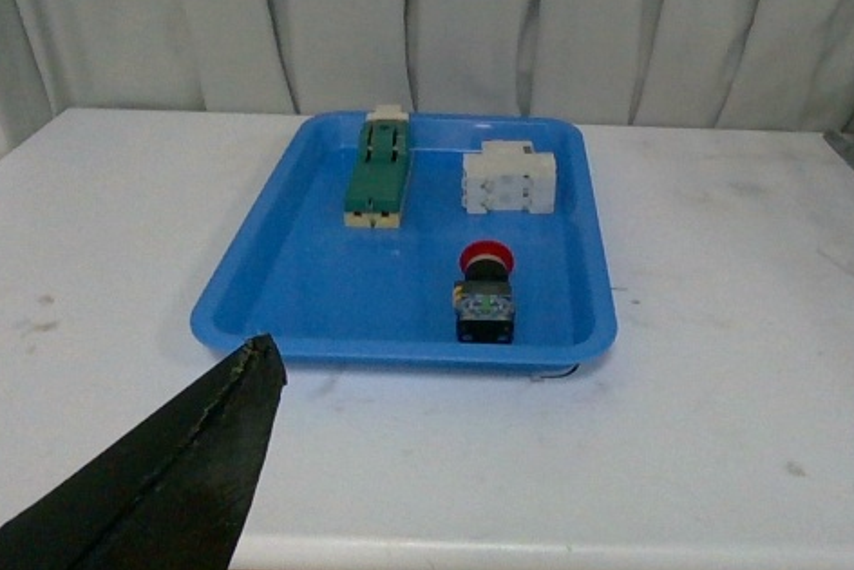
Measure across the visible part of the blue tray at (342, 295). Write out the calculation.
Real size ≈ 25.9 cm
Opposite edges: (240, 231), (601, 248)
Size in the image = √((601 - 240)² + (248 - 231)²) = 361 px
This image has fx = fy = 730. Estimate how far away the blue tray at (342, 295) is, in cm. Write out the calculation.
Distance from the camera = focal length · real size / size in the image = 730 · 25.9 / 361 = 52.4 cm
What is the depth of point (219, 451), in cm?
8.2
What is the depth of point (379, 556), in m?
0.350
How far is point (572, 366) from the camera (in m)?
0.422
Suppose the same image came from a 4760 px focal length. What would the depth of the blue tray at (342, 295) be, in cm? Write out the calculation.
Distance from the camera = focal length · real size / size in the image = 4760 · 25.9 / 361 = 341.5 cm
